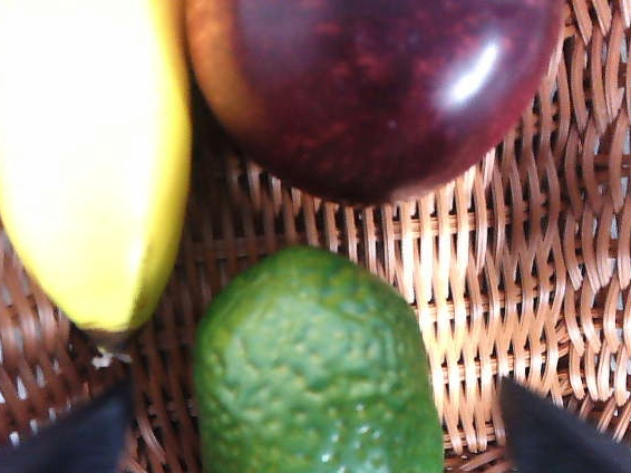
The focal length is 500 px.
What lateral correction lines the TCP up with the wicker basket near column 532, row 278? right by 6.4 centimetres
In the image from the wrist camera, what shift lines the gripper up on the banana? left by 4.5 centimetres, then up by 5.7 centimetres
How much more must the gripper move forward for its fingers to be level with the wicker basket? 3.7 centimetres
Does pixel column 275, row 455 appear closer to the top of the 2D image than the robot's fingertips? no
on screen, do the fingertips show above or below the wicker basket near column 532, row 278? below
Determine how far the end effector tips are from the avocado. 3.2 centimetres
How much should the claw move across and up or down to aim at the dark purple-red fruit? right by 0.8 centimetres, then up by 6.9 centimetres
